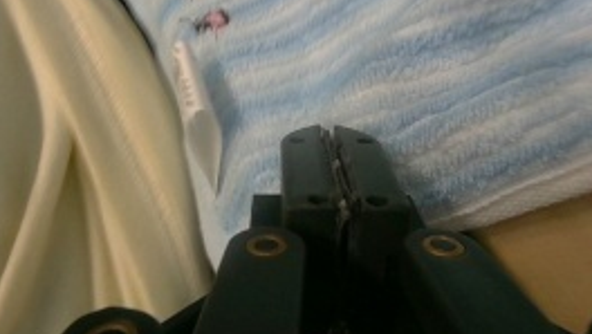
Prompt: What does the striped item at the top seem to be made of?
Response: It seems to be made of soft, fluffy fabric, like terry cloth.

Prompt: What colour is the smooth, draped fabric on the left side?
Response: The draped fabric on the left is a pale cream or yellowish colour.

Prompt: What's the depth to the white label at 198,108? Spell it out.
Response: Thirteen centimetres

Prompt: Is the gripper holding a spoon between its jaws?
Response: No, the jaws are empty.

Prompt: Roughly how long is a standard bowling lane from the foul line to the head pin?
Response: About 18 metres (60 feet).

